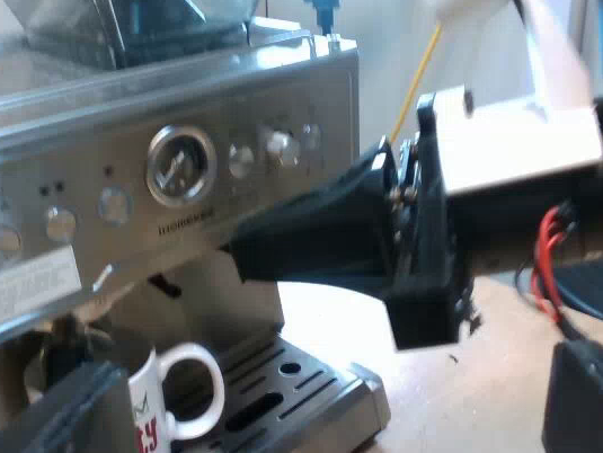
Query: What's the depth of the bean hopper at (130,7) in this frame in centimetres? Roughly is fine.
Result: The bean hopper at (130,7) sits about 41 centimetres away.
Query: Tell me which of the white mug at (163,412) and point (32,114) sits nearer to the lens.
Result: Should be point (32,114).
Query: How far away does the round gauge at (179,165) sit from the point where this was shot in centimetres? Roughly is fine.
Result: That's 38 centimetres.
